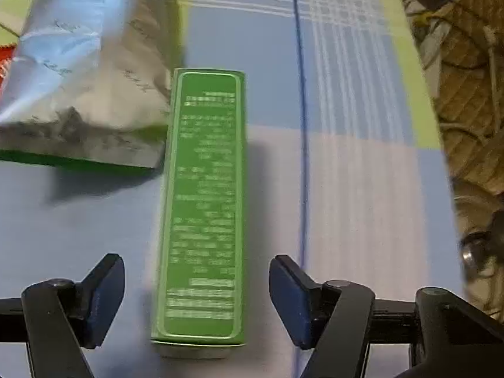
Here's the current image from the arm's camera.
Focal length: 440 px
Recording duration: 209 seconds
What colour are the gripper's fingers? The gripper's fingers are black.
What does the green box located at (x=205, y=198) measure across? Use metres. Round it. 0.03 meters.
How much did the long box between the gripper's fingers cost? Can't tell from the photo
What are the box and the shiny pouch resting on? A cloth with coloured checks
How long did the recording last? 209 seconds
